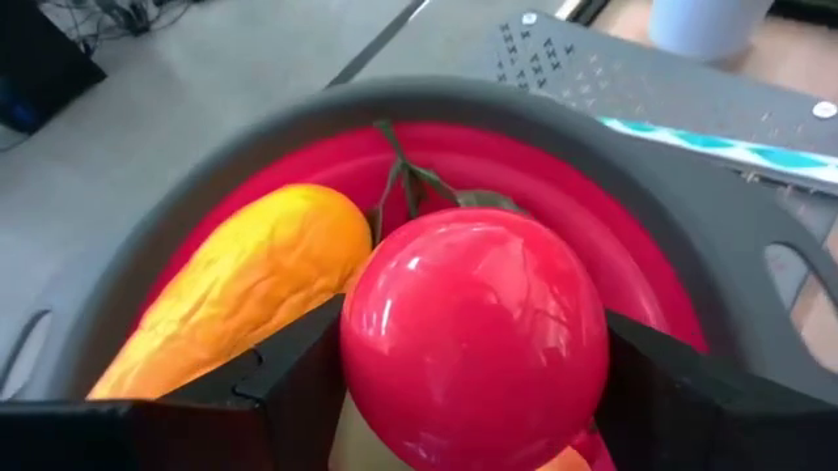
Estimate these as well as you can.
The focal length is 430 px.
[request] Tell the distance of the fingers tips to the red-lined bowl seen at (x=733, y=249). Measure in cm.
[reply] About 7.3 centimeters.
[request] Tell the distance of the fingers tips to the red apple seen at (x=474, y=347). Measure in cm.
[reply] About 3.8 centimeters.
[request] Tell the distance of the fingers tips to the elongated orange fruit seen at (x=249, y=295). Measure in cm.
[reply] About 6.7 centimeters.
